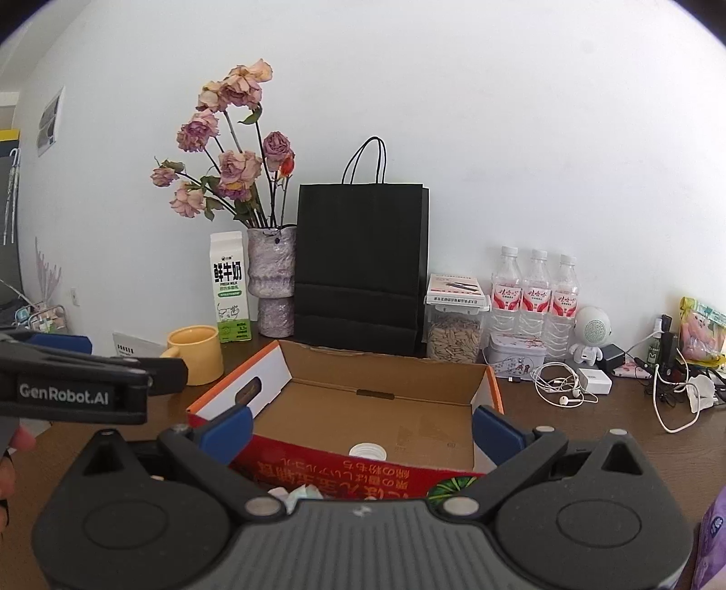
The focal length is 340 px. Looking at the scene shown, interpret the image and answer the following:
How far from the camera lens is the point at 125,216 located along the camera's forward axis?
927mm

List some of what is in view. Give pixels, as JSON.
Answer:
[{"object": "white round lid", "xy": [368, 450]}]

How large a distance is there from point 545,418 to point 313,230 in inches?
20.67

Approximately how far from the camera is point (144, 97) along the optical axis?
773 millimetres

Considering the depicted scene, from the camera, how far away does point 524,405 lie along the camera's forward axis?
1.560 ft

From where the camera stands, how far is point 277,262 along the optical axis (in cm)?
66.0

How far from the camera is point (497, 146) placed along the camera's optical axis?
22.32 inches

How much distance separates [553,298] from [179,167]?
83.8cm

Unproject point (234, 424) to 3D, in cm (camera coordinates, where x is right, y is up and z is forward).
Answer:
(-4.5, -3.3, 10.7)

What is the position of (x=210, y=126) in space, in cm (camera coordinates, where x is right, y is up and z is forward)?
(-27.3, 35.7, 47.7)

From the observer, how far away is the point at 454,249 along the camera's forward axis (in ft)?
2.160

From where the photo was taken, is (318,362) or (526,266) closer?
(318,362)

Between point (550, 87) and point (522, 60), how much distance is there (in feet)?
0.269

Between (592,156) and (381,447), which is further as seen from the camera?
(592,156)

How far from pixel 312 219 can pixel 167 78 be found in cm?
81.8

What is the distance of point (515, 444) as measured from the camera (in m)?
0.091

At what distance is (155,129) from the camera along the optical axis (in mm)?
793

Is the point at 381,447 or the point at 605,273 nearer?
the point at 381,447
